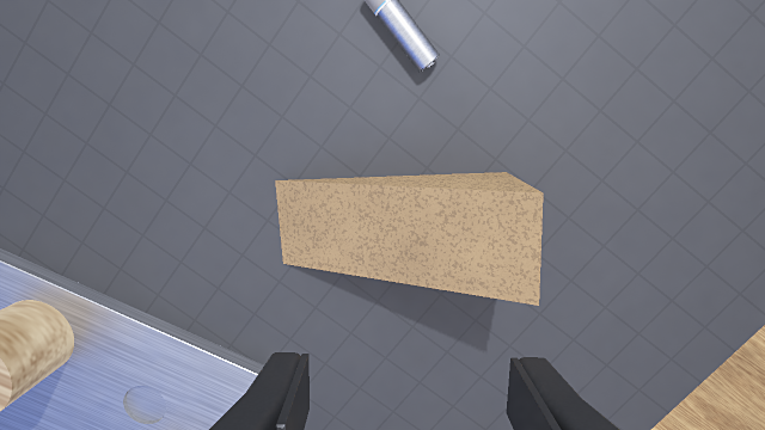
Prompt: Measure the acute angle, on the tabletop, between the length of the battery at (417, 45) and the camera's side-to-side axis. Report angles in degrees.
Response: About 51°.

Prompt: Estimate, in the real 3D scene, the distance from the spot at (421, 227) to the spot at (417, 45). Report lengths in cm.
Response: About 9.6 cm.

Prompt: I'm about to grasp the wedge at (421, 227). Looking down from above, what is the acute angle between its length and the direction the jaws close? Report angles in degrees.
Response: About 4°.

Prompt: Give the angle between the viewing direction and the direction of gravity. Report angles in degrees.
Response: About 13°.

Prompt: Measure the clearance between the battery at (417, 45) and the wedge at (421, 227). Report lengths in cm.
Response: About 5.8 cm.

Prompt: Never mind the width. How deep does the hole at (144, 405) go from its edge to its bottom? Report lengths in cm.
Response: About 0.4 cm.

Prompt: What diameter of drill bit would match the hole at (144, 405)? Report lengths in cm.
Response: About 2.9 cm.

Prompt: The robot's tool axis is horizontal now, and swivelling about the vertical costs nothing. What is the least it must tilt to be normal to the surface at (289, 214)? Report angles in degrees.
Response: About 63°.

